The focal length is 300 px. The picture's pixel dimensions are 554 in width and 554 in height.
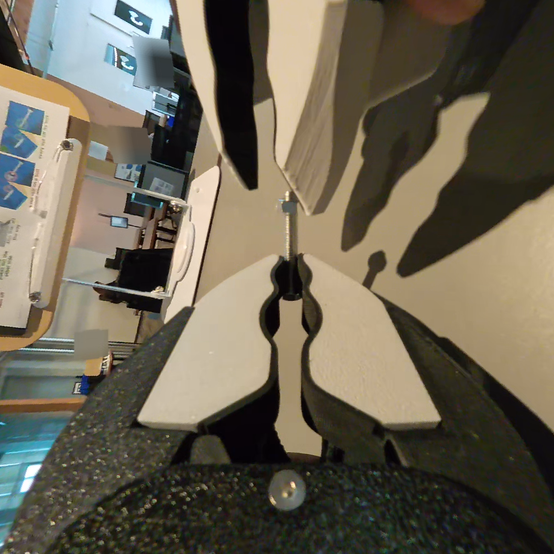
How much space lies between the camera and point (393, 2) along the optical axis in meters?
0.075

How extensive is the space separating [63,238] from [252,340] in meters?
0.411

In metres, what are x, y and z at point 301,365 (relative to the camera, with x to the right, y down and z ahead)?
(0.007, 0.023, 0.079)

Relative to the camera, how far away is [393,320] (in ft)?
0.296

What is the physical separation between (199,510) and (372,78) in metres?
0.103

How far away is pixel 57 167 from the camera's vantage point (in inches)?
15.23

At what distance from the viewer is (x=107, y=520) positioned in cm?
4.7

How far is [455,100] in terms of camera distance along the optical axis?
120 millimetres

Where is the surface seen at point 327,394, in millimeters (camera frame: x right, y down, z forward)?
(12, 27, 68)

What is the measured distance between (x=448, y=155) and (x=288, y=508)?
5.06 inches

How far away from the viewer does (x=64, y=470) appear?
2.23 inches

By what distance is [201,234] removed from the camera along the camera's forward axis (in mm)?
386

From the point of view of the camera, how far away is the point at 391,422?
0.063 metres

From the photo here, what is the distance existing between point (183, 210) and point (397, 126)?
0.402 metres

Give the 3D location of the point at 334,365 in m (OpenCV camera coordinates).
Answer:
(0.015, 0.022, 0.076)

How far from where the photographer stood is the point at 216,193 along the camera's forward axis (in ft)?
1.223

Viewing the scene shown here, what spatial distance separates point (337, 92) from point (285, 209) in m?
0.047

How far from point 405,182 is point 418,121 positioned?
0.091ft
